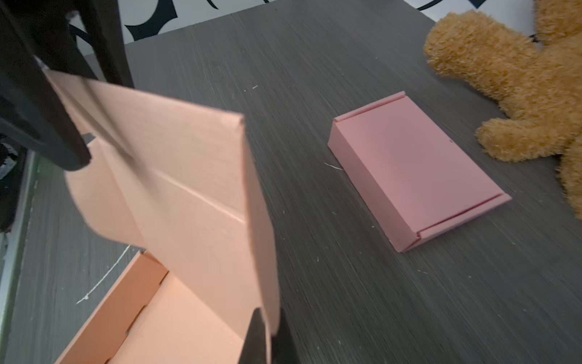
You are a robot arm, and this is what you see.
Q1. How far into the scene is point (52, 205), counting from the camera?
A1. 28.1 cm

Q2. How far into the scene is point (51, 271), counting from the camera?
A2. 24.2 cm

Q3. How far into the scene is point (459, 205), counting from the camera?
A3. 24.4 cm

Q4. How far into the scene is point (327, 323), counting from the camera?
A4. 22.6 cm

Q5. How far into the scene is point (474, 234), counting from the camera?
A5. 27.3 cm

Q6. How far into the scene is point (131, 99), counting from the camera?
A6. 7.8 cm

